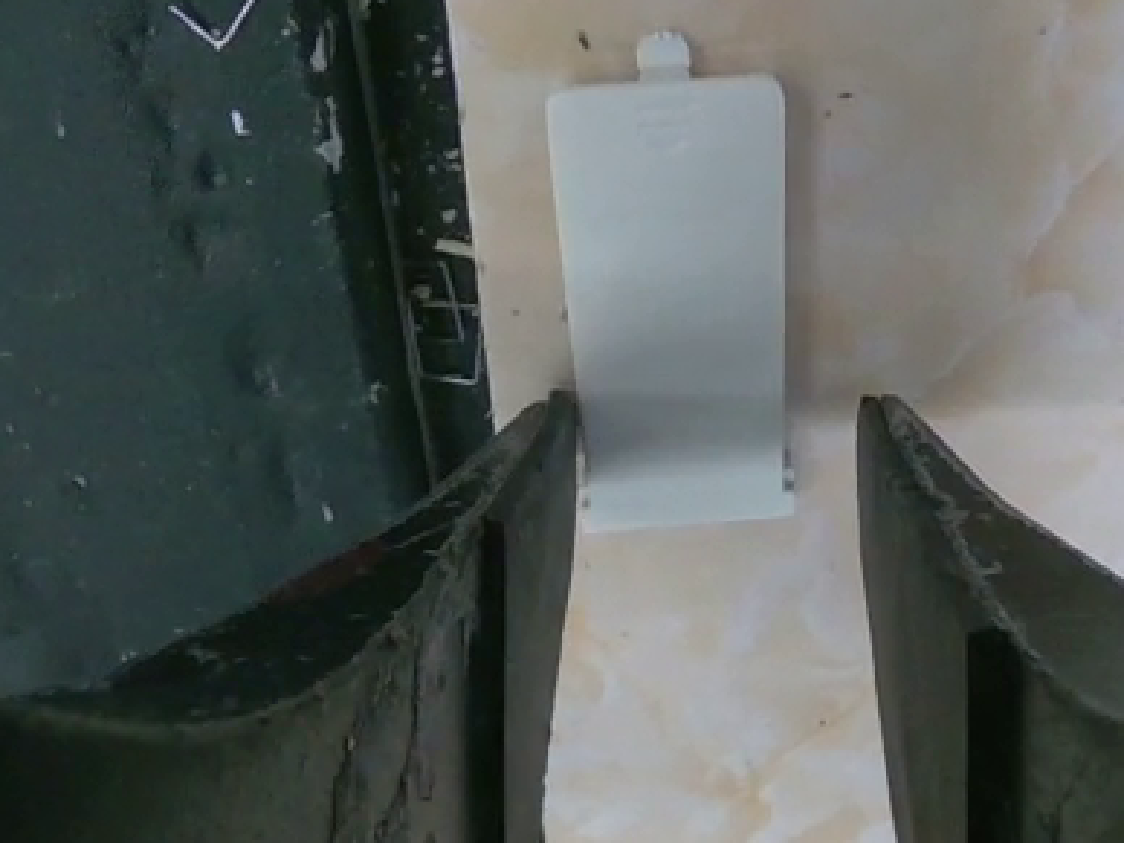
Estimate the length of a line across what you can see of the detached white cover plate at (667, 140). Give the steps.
Physical span ~ 2.3 cm
Edges: (566, 284), (783, 279)
Apparent span = sqrt((783 - 566)**2 + (284 - 279)**2) = 217 px
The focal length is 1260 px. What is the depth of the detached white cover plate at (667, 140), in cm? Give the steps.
Depth = focal length * physical span / apparent span = 1260 * 2.3 / 217 = 13.4 cm
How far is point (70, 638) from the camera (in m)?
0.157
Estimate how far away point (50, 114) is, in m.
0.119
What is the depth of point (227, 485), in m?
0.147
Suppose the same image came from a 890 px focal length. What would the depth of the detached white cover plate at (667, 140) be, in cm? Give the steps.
Depth = focal length * physical span / apparent span = 890 * 2.3 / 217 = 9.4 cm
